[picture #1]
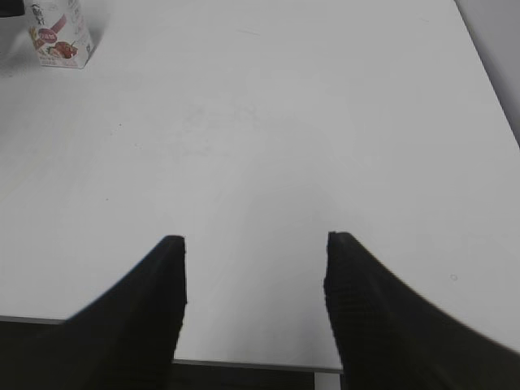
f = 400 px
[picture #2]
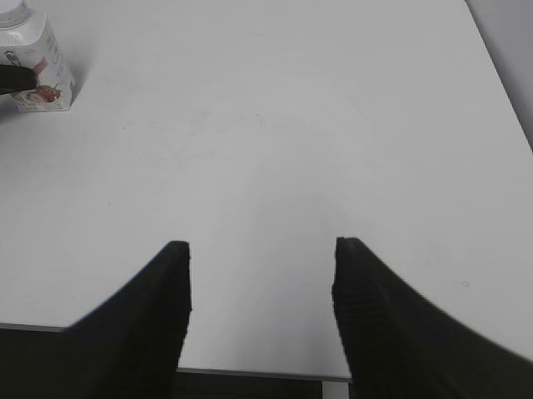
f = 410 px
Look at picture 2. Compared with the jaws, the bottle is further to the left in the image.
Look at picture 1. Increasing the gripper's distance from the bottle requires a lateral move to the right.
